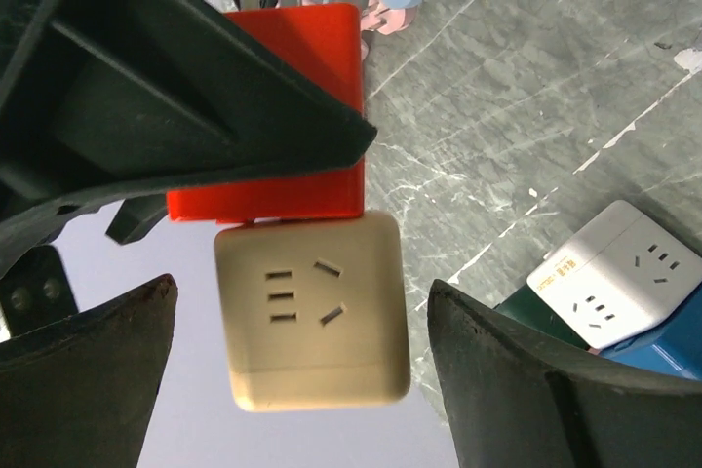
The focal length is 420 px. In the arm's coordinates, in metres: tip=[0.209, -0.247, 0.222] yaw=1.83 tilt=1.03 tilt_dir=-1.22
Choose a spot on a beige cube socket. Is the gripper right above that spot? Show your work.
Beige cube socket: pixel (310, 275)
Spot straight below the gripper: (665, 99)
Offset right in the image ≈ 0.010 m (as if seen from straight overhead; perspective puts the point's pixel left of the landing spot)
Offset up in the image ≈ 0.025 m (as if seen from straight overhead; perspective puts the point's pixel below the landing spot)
Image right, in the arm's axes = (cos(yaw), sin(yaw)) = (cos(1.83), sin(1.83)) = (-0.256, 0.967)
Image up, in the arm's axes = (-sin(yaw), cos(yaw)) = (-0.967, -0.256)
Move = offset right * image right + offset up * image up = 0.010 * (-0.256, 0.967) + 0.025 * (-0.967, -0.256) = (-0.027, 0.003) m
Target = tip + move = (0.209, -0.247) + (-0.027, 0.003) = (0.182, -0.244) m
Distance to move = sqrt((-0.027)^2 + 0.003^2) = 0.027 m
Lined up (within 0.02 m)? 0.027 >= 0.02, so no
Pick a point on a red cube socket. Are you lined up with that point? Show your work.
Red cube socket: pixel (310, 34)
Spot straight below the gripper: (665, 99)
Offset right in the image ≈ -0.032 m
Offset up in the image ≈ 0.071 m
Image right, in the arm's axes = (cos(yaw), sin(yaw)) = (cos(1.83), sin(1.83)) = (-0.256, 0.967)
Image up, in the arm's axes = (-sin(yaw), cos(yaw)) = (-0.967, -0.256)
Move = offset right * image right + offset up * image up = -0.032 * (-0.256, 0.967) + 0.071 * (-0.967, -0.256) = (-0.060, -0.049) m
Target = tip + move = (0.209, -0.247) + (-0.060, -0.049) = (0.149, -0.296) m
Distance to move = sqrt((-0.060)^2 + (-0.049)^2) = 0.077 m
Lined up (within 0.02 m)? 0.077 >= 0.02, so no
